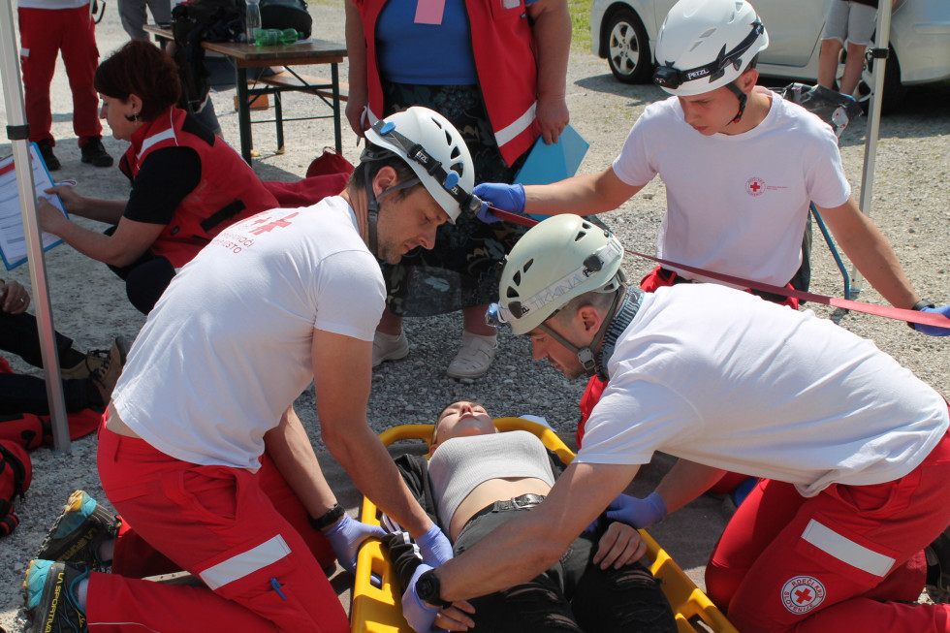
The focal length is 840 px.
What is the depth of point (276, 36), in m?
7.395
